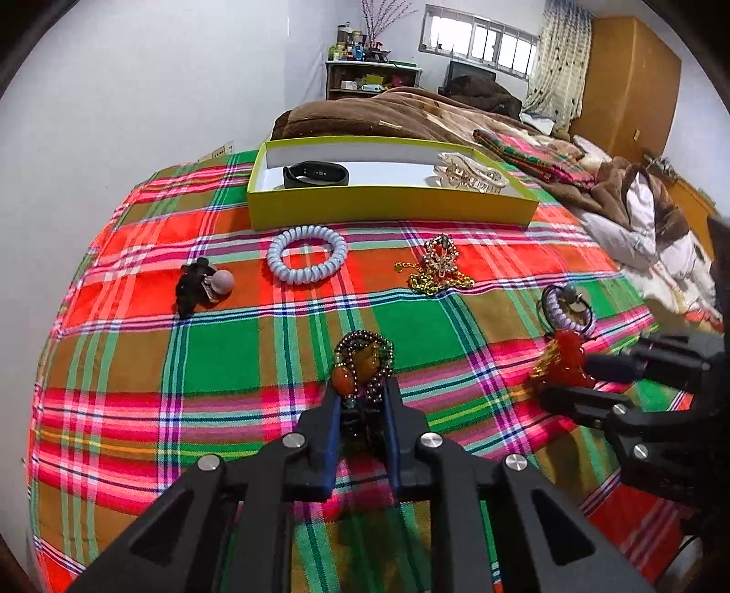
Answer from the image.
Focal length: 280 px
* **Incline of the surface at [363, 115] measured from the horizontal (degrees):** 11
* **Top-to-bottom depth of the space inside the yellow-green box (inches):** 1.2
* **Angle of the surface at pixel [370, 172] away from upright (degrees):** 90
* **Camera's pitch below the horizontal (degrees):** 47
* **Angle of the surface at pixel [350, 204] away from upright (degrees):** 0
